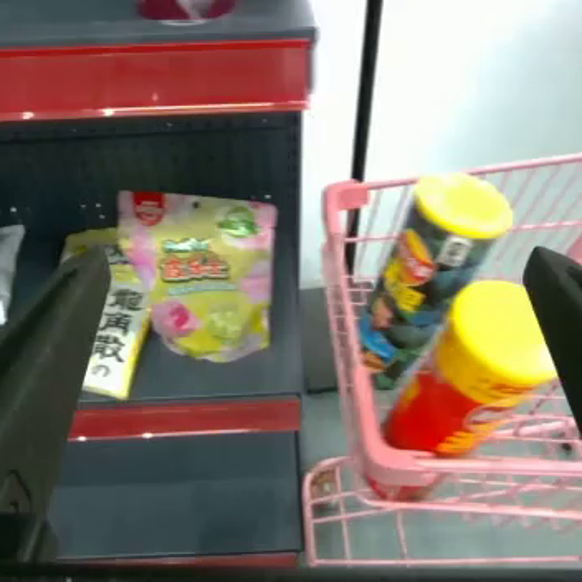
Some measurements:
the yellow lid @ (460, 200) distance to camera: 39 cm
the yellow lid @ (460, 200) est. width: 7 cm
